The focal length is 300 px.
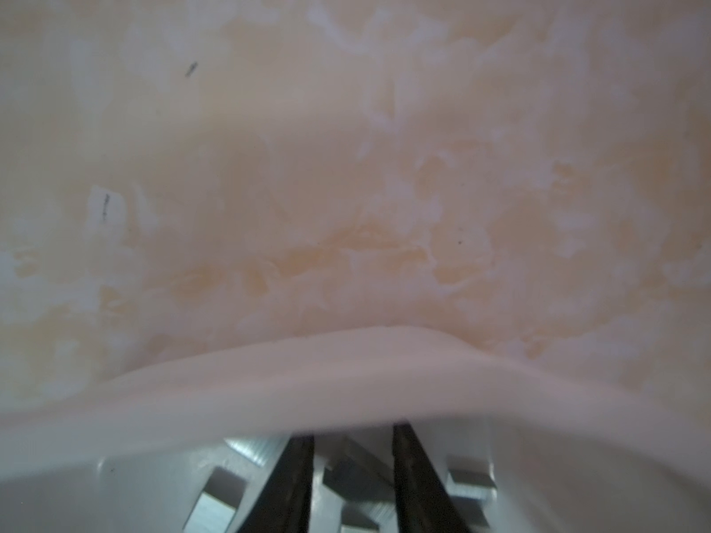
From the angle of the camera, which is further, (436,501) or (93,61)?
(93,61)

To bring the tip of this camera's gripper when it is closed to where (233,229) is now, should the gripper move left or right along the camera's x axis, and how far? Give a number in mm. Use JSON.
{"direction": "left", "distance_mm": 37}

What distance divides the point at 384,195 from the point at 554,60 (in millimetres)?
65

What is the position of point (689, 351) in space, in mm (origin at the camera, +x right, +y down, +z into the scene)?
(107, 25, 96)

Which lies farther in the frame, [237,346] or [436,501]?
[237,346]

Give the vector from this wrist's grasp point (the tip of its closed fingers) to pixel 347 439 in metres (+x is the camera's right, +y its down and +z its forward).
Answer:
(-0.001, 0.002, 0.002)

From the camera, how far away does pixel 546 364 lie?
0.314 feet

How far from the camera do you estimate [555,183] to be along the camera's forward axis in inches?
3.71

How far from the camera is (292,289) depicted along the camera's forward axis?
95mm

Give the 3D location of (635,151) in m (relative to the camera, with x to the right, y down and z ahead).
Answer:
(0.088, -0.034, 0.095)

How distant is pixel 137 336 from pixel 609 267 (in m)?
0.152

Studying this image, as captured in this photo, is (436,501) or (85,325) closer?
(436,501)

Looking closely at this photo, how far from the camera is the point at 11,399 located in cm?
9.7

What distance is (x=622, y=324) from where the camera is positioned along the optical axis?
3.76 inches

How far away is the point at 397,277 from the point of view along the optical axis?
95mm

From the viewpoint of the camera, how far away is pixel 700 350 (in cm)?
9.6

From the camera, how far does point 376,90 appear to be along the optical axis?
0.092m

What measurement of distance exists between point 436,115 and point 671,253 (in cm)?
8.5

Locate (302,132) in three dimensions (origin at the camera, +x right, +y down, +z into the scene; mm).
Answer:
(-16, -39, 93)

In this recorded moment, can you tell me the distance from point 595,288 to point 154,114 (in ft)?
0.481

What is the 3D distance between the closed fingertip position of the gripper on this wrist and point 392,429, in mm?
14

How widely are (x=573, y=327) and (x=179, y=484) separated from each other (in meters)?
0.134

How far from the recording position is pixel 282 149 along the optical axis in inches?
3.66

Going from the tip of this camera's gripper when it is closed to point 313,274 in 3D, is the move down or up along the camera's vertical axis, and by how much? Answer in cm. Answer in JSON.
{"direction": "up", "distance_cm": 4.8}

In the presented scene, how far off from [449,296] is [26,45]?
0.148 metres
